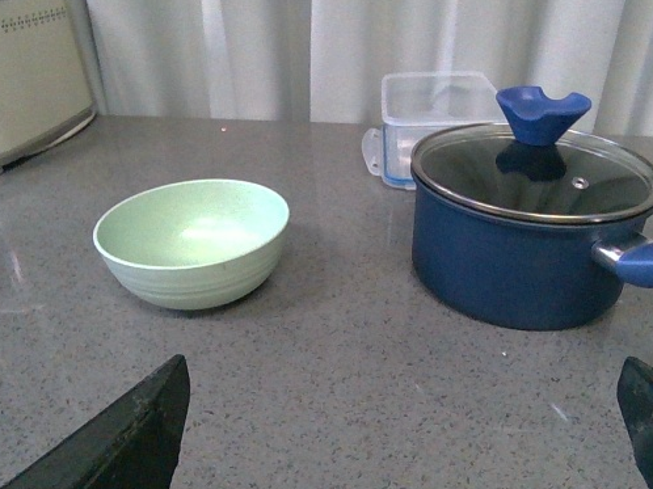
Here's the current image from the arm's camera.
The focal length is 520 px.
the green bowl at 190,245 broader than 200 mm
Format: JSON
Answer:
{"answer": false}
Estimate the real-world distance between the green bowl at 190,245 and the handle at 538,118. Use millimeters. Format: JSON
Answer:
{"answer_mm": 273}
